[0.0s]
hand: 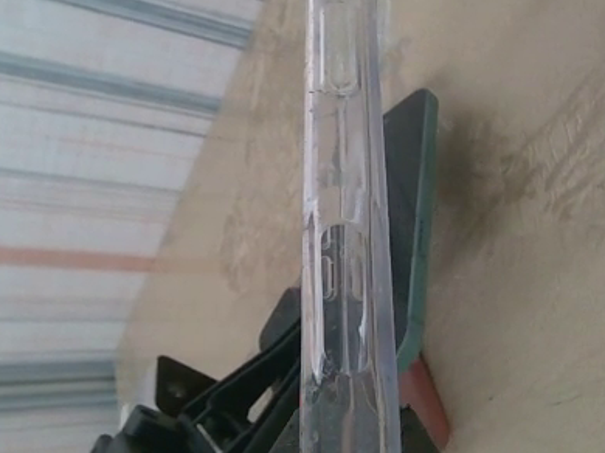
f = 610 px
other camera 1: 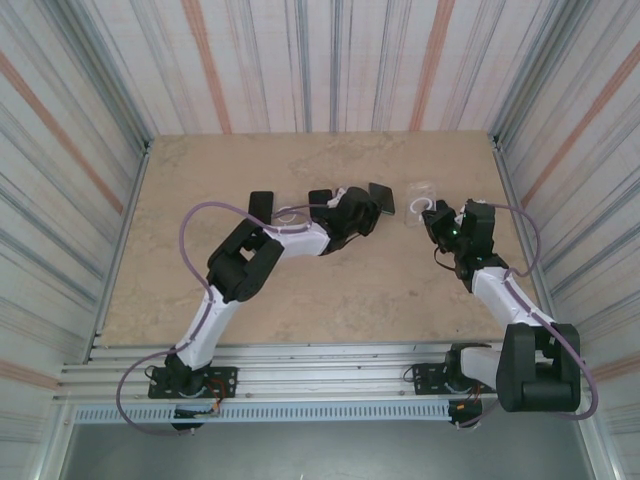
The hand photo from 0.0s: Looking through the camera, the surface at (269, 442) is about 19.4 cm away.
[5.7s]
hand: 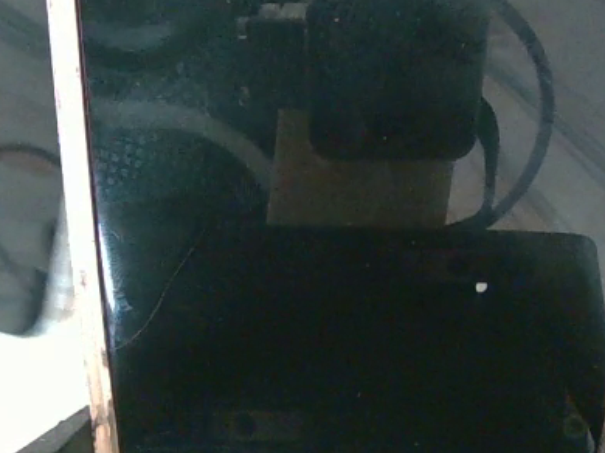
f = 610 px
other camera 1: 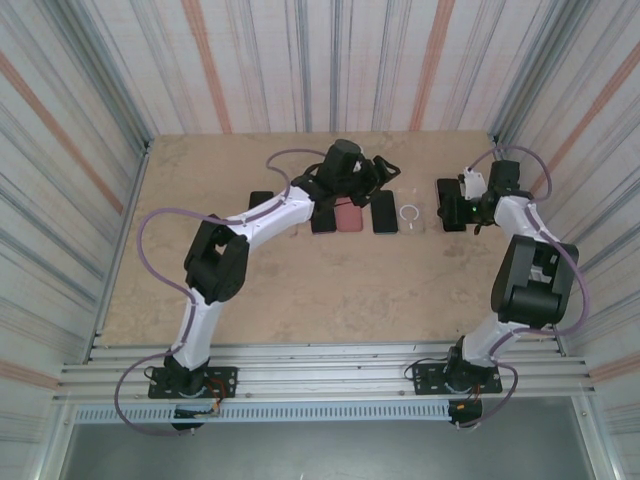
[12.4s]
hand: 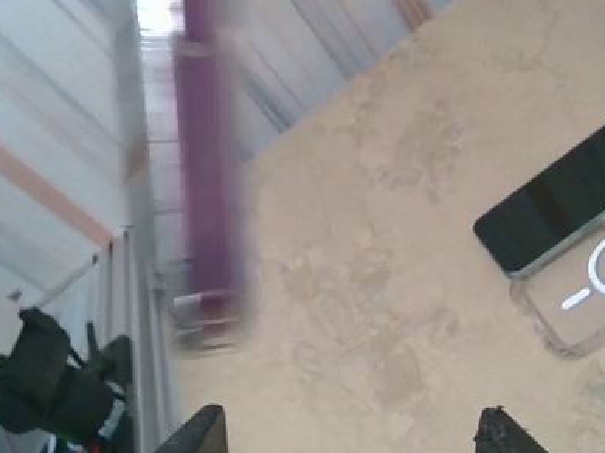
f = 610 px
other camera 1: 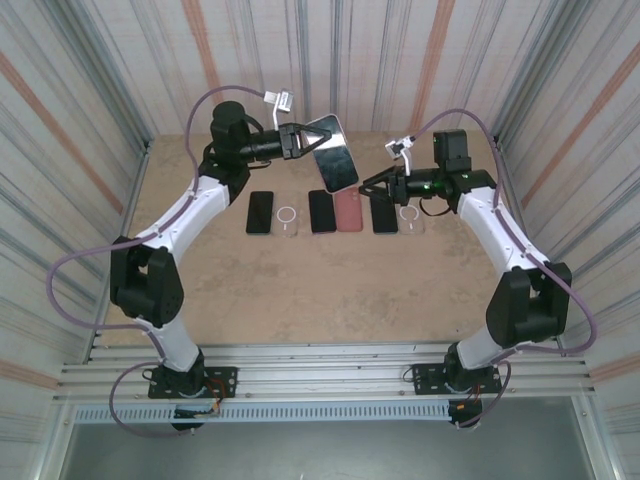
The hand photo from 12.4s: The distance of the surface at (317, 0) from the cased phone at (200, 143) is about 73.5 cm.
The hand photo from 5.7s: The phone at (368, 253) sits 7.8 cm from the camera.
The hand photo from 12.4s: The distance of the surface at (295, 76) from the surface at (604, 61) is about 40.5 cm.
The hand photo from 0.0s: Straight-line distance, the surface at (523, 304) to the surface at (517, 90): 9.0 cm.
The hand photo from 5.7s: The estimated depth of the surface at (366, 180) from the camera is 7.6 cm.
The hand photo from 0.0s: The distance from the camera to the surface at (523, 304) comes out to 24.3 cm.
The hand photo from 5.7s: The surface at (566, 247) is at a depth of 7.6 cm.
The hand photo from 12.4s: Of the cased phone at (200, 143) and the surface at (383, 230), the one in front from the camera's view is the cased phone at (200, 143).
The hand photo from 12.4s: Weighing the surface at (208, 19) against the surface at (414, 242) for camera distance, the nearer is the surface at (208, 19).
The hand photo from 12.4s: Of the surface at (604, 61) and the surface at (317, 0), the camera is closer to the surface at (604, 61).
